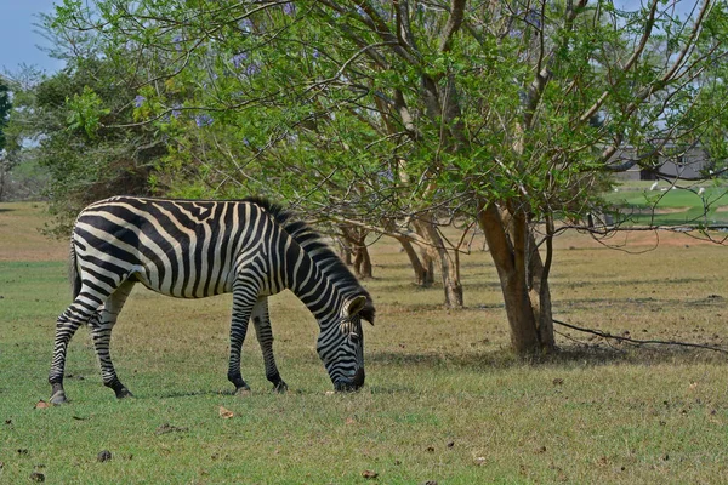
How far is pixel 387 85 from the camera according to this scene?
10656mm

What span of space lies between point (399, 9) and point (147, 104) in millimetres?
3190

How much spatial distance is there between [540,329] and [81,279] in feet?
20.2

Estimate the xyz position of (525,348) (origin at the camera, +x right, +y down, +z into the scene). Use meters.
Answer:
(2.14, 1.40, 13.60)

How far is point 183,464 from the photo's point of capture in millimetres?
7082

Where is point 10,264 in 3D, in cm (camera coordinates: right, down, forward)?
(-1432, 91, 4166)

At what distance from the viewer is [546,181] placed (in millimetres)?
11617

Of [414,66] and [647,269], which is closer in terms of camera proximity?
[414,66]

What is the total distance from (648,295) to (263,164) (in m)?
13.7

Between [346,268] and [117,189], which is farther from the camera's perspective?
[117,189]

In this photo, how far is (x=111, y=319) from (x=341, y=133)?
321cm

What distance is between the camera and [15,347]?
50.9 feet

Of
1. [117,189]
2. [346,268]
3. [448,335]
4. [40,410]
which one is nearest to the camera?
[40,410]

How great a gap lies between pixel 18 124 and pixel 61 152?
4.11m

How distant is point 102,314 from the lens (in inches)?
438

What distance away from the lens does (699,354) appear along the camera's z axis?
13633mm

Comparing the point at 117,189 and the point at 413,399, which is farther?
the point at 117,189

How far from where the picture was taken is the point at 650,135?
11.9 metres

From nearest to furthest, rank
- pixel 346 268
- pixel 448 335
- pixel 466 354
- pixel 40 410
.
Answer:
pixel 40 410 < pixel 346 268 < pixel 466 354 < pixel 448 335

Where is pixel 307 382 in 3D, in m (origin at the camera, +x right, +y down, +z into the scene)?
(-0.65, 1.62, 11.90)

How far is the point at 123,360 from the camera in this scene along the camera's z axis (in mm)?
14016

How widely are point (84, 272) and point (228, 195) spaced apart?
16.4 ft

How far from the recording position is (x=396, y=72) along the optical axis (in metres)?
10.8
